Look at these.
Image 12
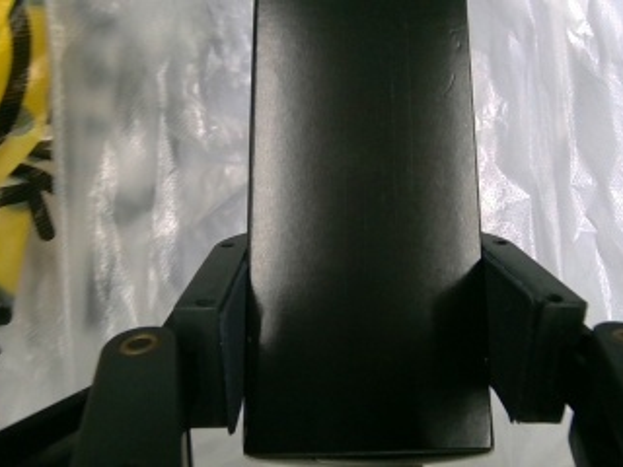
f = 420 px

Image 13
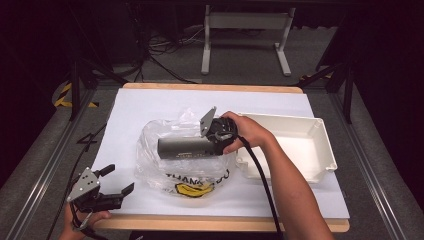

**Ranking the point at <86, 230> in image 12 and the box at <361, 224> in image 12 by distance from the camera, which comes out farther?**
point at <86, 230> in image 12

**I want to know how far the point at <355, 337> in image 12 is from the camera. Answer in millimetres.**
83

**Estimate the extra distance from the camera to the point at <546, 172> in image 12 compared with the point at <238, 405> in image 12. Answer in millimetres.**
87

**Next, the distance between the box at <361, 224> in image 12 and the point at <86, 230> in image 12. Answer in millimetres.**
93

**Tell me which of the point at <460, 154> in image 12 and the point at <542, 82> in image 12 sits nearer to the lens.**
point at <460, 154> in image 12

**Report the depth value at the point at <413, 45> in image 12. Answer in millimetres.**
96

